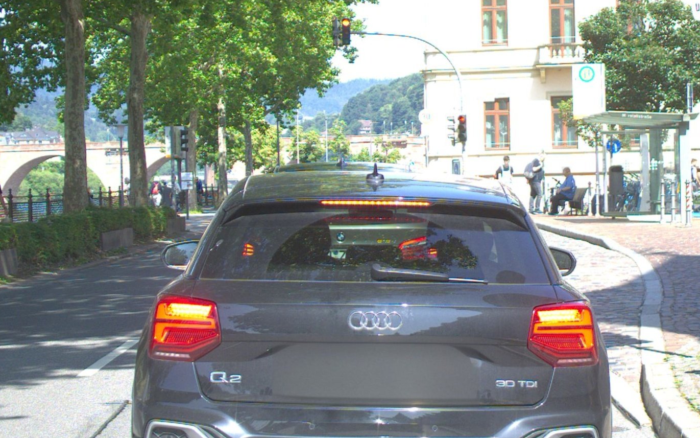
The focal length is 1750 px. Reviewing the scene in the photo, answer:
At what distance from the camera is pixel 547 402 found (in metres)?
6.02

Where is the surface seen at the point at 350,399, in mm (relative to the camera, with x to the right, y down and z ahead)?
(1, 607, 5915)

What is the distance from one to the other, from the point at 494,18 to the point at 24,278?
147 feet

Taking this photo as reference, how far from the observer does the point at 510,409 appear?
5994 mm

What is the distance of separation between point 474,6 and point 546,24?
9.82 feet

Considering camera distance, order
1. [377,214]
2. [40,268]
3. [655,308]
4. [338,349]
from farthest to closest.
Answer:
1. [40,268]
2. [655,308]
3. [377,214]
4. [338,349]

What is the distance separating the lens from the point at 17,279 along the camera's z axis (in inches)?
1064

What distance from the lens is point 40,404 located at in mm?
11508

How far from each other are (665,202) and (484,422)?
116 ft

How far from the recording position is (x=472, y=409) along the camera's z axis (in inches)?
235

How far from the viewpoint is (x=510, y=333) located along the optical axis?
598 cm

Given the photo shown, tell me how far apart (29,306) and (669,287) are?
303 inches

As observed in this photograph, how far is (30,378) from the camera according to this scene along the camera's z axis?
512 inches

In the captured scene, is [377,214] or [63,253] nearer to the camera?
[377,214]

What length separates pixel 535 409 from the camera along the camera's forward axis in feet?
19.7

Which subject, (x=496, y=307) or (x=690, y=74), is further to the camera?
(x=690, y=74)

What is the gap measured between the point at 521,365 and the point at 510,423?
9.2 inches

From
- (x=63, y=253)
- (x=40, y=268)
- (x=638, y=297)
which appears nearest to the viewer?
(x=638, y=297)

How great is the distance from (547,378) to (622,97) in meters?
38.8

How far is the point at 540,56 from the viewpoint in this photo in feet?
228

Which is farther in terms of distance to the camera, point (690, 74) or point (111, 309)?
point (690, 74)

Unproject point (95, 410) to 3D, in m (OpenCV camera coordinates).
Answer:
(-1.58, 1.18, 10.92)

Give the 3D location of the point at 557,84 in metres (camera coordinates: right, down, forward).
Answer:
(8.26, -5.31, 69.47)
